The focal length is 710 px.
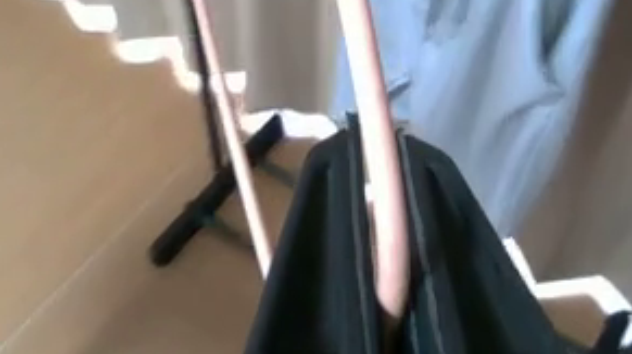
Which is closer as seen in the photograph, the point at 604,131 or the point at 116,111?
the point at 604,131

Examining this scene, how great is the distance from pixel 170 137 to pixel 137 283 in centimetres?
30.8

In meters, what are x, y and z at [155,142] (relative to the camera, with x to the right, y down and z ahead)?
(-0.317, -0.067, 1.393)

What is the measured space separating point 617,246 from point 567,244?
0.087 metres

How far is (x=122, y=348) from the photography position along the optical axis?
46.46 inches

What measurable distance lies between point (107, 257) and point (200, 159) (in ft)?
0.834

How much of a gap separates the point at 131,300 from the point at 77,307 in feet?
0.313

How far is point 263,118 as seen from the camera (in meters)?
1.410

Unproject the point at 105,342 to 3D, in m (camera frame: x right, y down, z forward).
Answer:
(-0.357, 0.281, 1.188)

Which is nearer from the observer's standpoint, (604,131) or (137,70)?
(604,131)

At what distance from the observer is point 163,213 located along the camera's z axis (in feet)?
4.310

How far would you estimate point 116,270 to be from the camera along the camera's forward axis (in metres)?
1.257

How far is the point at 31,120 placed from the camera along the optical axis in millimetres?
1439

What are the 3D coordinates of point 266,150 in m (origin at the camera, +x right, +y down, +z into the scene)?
(-0.097, -0.049, 1.377)

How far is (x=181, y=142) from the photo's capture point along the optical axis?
138.9 centimetres

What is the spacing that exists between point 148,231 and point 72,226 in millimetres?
146

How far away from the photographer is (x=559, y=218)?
3.735 ft

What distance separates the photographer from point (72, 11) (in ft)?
5.032

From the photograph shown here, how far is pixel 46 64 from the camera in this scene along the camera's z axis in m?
1.508

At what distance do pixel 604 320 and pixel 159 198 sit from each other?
2.704 feet
